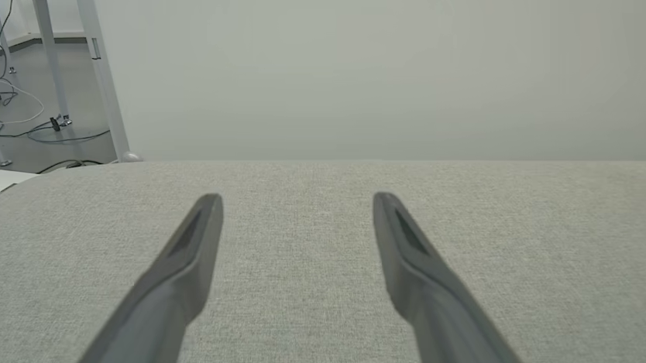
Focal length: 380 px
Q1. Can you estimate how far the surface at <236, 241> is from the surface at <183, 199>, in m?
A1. It comes to 0.091 metres.

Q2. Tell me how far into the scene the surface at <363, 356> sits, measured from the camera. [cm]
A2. 22.5 centimetres, roughly.

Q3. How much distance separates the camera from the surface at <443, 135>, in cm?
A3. Looks like 67.3 centimetres.

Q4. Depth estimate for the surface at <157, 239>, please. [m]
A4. Its depth is about 0.305 metres.

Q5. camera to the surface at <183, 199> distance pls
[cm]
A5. The depth is 35.8 centimetres.

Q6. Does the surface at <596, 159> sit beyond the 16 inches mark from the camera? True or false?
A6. true

